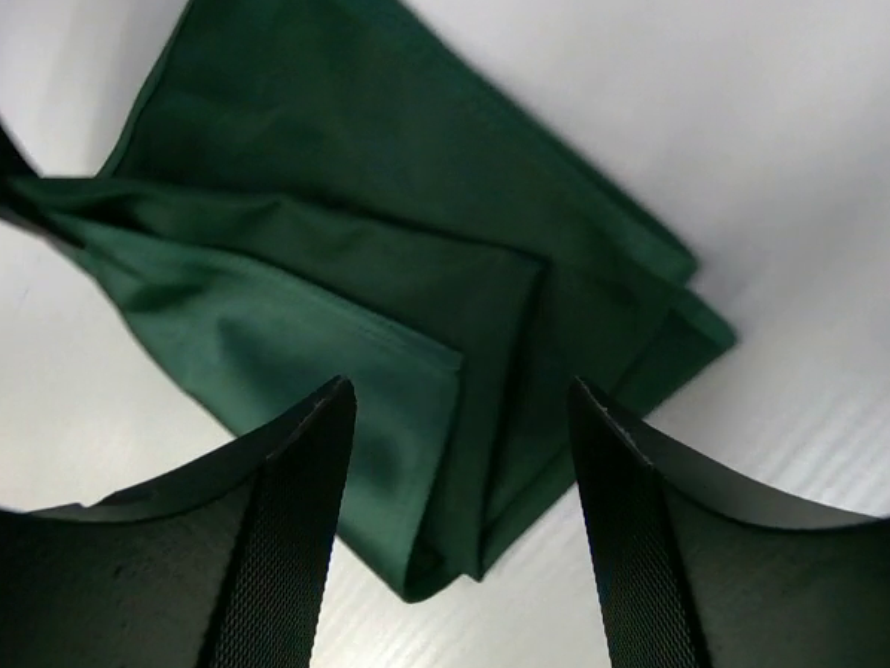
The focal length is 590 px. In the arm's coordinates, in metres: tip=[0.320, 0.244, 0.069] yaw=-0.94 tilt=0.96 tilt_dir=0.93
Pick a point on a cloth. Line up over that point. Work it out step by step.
Cloth: at (322, 203)
Where the gripper would land: (520, 376)
Offset right in the image ~ -0.080 m
Offset up in the image ~ 0.065 m
Image right, in the arm's axes = (cos(yaw), sin(yaw)) = (cos(-0.94), sin(-0.94)) = (0.590, -0.808)
Image up, in the arm's axes = (-sin(yaw), cos(yaw)) = (0.808, 0.590)
Move = offset right * image right + offset up * image up = -0.080 * (0.590, -0.808) + 0.065 * (0.808, 0.590) = (0.005, 0.103) m
Target = tip + move = (0.320, 0.244) + (0.005, 0.103) = (0.325, 0.347) m
Distance to move = sqrt(0.005**2 + 0.103**2) = 0.103 m
Lined up before the move (within 0.02 m)? 0.103 >= 0.02, so no
